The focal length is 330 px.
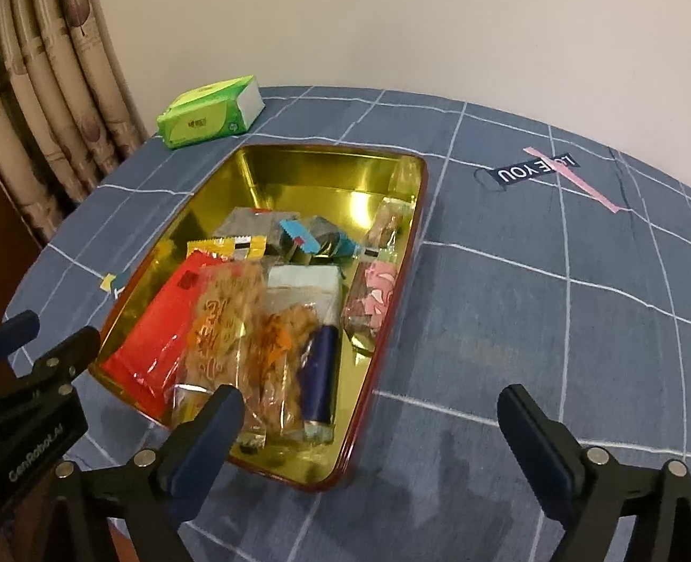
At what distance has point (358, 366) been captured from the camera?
0.197 metres

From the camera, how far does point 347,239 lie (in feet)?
0.800

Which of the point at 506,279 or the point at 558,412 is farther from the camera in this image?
the point at 506,279

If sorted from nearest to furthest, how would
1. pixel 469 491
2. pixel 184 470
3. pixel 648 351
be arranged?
pixel 184 470 < pixel 469 491 < pixel 648 351

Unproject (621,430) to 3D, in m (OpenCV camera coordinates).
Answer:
(0.180, 0.097, 0.141)

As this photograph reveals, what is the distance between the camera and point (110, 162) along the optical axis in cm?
70.6

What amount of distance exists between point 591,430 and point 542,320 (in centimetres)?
8.7

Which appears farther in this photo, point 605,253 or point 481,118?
point 481,118

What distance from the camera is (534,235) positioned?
247mm

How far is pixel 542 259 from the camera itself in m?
0.231

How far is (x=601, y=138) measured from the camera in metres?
0.338

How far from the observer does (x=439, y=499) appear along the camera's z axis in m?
0.143

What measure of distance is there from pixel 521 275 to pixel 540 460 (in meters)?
0.186

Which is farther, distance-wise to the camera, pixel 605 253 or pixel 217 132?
pixel 217 132

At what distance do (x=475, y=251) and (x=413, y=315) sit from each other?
0.078 metres

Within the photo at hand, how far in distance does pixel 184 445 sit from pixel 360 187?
0.258m

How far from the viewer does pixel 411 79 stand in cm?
42.2

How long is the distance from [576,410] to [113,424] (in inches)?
12.68

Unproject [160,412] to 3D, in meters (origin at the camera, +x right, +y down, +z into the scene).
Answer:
(-0.105, 0.071, 0.151)

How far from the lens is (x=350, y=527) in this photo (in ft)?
0.455

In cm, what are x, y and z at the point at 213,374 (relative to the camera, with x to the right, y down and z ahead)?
(-6.4, 4.4, 14.3)

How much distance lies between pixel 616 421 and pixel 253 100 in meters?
0.550

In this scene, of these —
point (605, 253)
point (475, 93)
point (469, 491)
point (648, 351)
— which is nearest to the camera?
point (469, 491)
